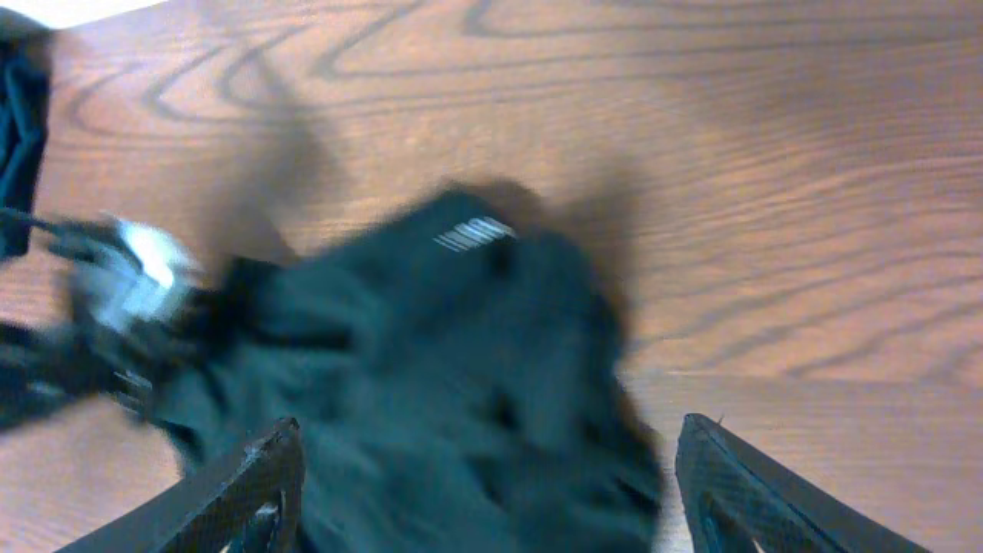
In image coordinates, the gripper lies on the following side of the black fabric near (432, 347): right.
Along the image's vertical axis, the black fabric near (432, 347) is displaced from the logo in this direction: down.
